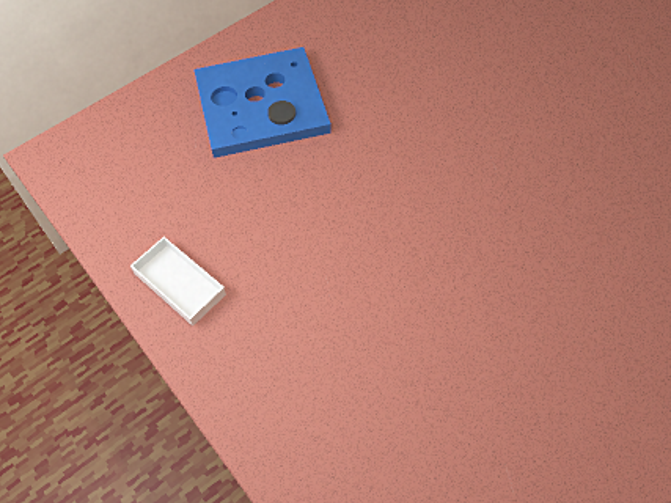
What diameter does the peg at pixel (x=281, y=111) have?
about 0.047 m
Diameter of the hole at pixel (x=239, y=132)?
about 0.027 m
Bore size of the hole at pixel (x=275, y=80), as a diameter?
about 0.035 m
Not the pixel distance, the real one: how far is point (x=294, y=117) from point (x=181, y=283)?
about 0.339 m
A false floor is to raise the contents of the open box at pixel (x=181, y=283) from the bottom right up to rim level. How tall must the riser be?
about 0.022 m
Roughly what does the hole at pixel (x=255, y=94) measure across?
about 0.035 m
